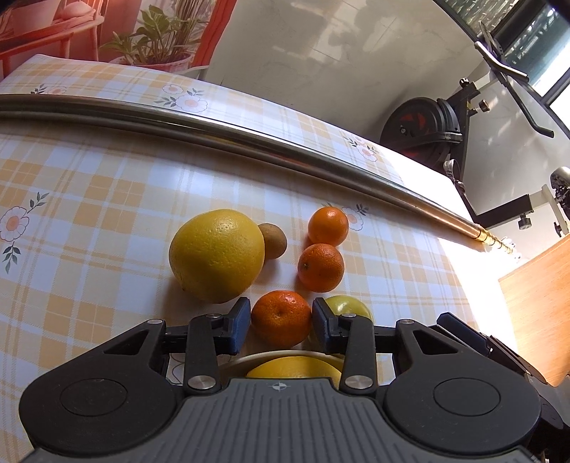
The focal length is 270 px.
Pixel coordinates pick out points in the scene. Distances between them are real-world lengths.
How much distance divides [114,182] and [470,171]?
1413 millimetres

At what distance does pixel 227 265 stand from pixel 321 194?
0.17 metres

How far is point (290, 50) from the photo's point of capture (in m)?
1.04

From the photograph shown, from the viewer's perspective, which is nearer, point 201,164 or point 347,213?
point 201,164

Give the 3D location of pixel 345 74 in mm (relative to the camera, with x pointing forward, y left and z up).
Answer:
(1163, -341, 864)

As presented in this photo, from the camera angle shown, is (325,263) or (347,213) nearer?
(325,263)

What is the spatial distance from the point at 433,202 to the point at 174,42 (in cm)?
91.7

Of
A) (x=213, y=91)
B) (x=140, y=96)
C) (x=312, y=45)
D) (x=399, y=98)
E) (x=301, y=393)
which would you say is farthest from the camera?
(x=399, y=98)

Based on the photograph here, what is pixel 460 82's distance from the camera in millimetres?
842

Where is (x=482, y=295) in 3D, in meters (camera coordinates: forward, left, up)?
(0.348, -0.341, -0.092)

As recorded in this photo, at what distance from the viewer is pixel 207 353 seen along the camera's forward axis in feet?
0.24

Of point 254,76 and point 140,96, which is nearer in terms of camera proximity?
point 140,96

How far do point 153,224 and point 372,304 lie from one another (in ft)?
0.66

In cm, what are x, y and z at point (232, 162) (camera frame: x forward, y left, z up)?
(24.9, 4.6, 7.6)

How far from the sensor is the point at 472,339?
17.6 cm

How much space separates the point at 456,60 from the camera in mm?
969

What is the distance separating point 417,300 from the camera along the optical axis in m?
0.27

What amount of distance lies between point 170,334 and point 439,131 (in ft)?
4.13

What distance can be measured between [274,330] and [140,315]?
0.09 metres

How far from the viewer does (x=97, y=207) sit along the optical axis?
167mm

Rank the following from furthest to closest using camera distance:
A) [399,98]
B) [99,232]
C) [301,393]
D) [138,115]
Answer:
1. [399,98]
2. [138,115]
3. [99,232]
4. [301,393]

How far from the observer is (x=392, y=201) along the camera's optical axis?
0.32 meters

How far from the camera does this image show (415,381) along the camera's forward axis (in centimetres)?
5.5
